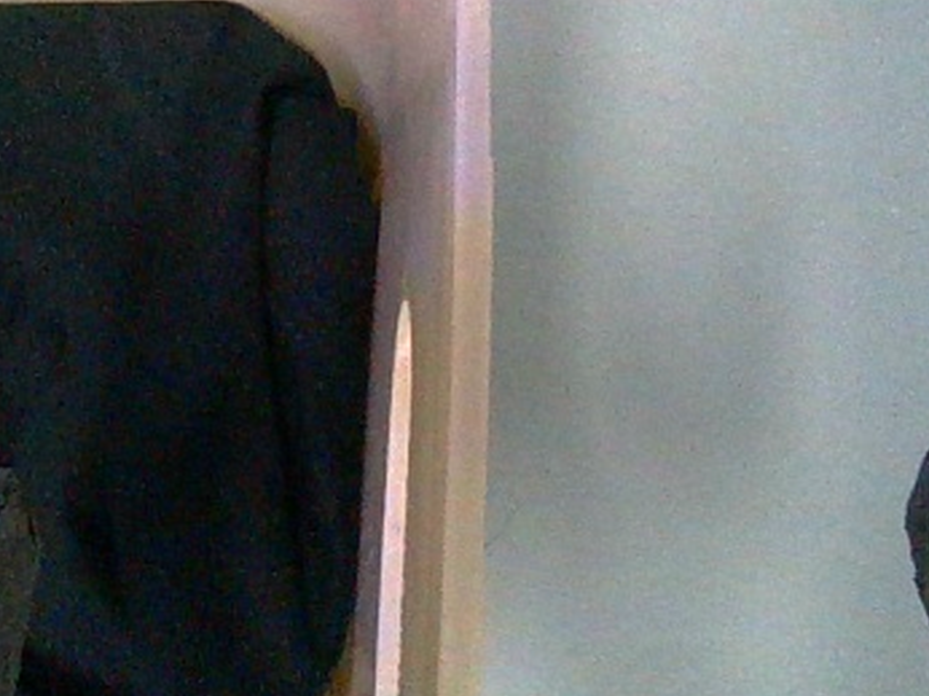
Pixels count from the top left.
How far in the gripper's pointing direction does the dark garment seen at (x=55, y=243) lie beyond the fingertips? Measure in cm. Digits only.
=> 11.6
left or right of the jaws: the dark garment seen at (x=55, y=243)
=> left
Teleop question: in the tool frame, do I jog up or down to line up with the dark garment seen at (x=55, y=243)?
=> down
